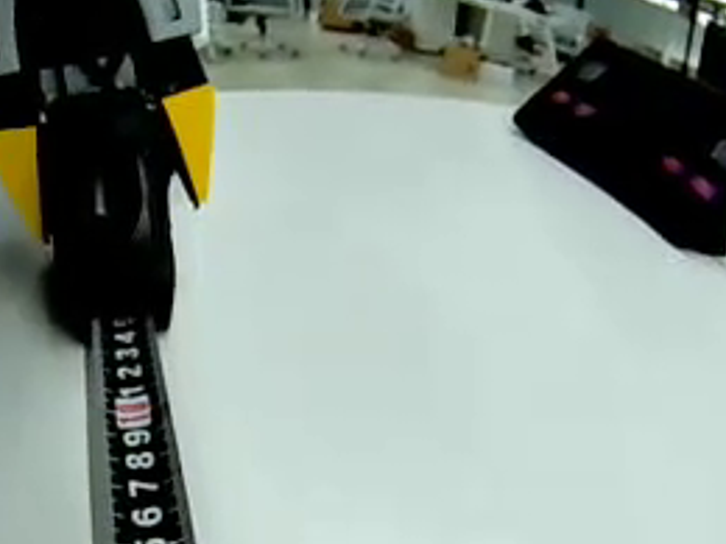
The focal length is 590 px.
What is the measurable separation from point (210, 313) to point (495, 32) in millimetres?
4318

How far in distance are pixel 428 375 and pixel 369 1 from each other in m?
4.81

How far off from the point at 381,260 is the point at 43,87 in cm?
16.7

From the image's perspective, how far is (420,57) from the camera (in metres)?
4.22

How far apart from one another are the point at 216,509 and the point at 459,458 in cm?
8.1

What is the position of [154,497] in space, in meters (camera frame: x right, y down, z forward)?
(-0.055, 0.060, 0.142)

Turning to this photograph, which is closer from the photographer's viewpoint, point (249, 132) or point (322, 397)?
point (322, 397)

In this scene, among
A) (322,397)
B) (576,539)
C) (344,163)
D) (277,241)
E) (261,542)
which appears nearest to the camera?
(261,542)

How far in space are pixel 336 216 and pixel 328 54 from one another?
3.92 m

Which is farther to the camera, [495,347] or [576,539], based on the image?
[495,347]

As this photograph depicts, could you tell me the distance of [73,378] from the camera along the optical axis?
19.2 centimetres

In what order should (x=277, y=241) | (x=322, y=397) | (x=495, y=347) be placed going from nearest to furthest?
(x=322, y=397) → (x=495, y=347) → (x=277, y=241)

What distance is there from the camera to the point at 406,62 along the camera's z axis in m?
4.01

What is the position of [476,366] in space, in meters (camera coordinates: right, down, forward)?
(0.045, 0.035, 0.227)

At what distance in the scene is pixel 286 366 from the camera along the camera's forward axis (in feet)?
0.69

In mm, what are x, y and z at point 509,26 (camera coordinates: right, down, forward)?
(1171, -1813, 4023)

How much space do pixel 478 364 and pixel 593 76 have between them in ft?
1.34

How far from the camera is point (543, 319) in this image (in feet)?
0.87

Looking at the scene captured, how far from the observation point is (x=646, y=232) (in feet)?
1.28

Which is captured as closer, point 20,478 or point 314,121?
point 20,478

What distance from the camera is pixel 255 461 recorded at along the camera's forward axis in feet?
0.56

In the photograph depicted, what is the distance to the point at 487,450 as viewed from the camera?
0.19 m

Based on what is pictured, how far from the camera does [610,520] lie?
0.18 metres
